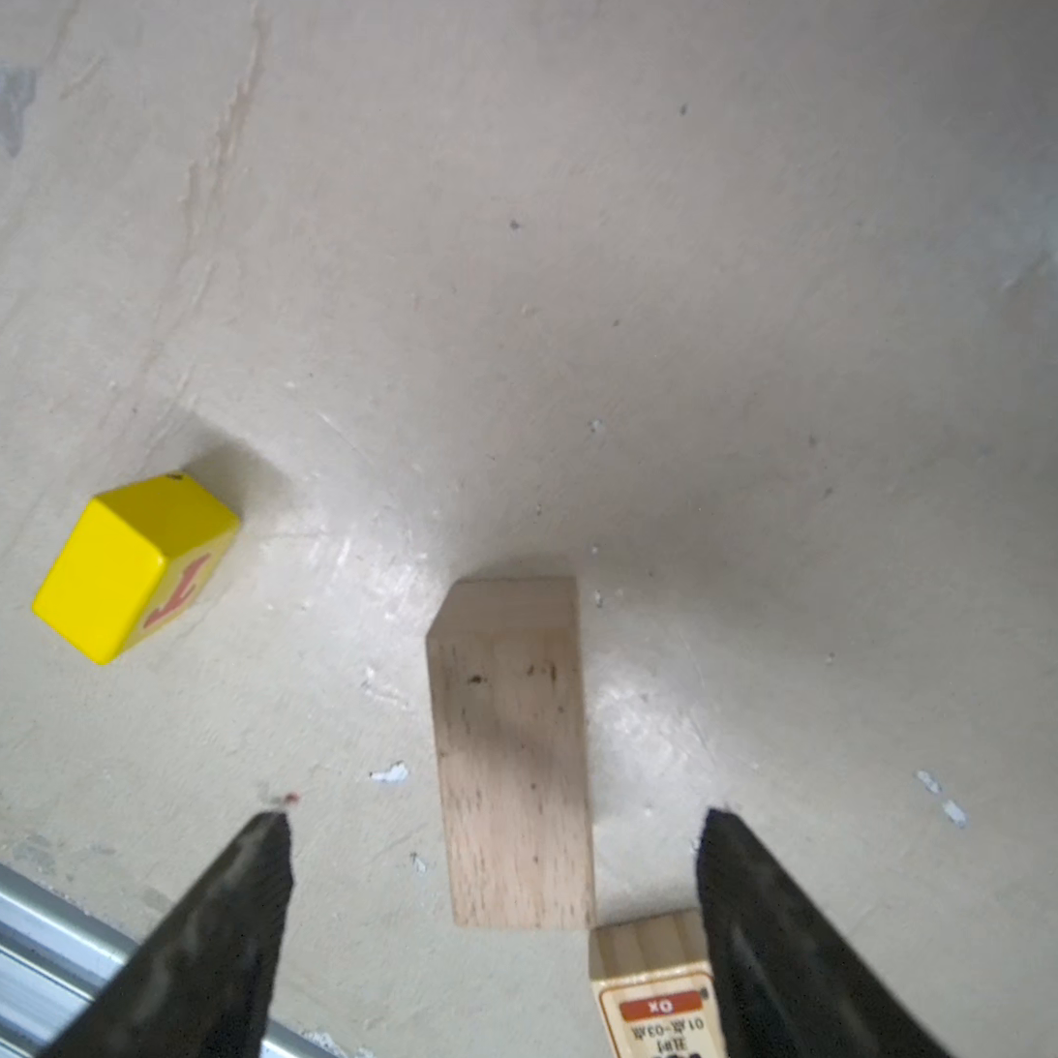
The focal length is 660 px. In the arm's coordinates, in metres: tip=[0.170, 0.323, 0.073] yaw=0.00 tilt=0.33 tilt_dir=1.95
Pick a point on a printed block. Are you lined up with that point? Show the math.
Printed block: pixel (653, 981)
Where the gripper would land: (509, 742)
Gap right in the image ≈ 0.031 m
Gap up in the image ≈ -0.062 m
Image right, in the arm's axes = (cos(yaw), sin(yaw)) = (cos(0.00), sin(0.00)) = (1.000, 0.000)
Image up, in the arm's axes = (-sin(yaw), cos(yaw)) = (0.000, 1.000)
Move = gap right × image right + gap up × image up = 0.031 × (1.000, 0.000) + (-0.062) × (0.000, 1.000) = (0.031, -0.062) m
Goal = tip + move = (0.170, 0.323) + (0.031, -0.062) = (0.201, 0.261) m
Distance to move = √(0.031² + (-0.062)²) = 0.069 m
Lined up (within 0.02 m)? 0.069 ≥ 0.02, so no
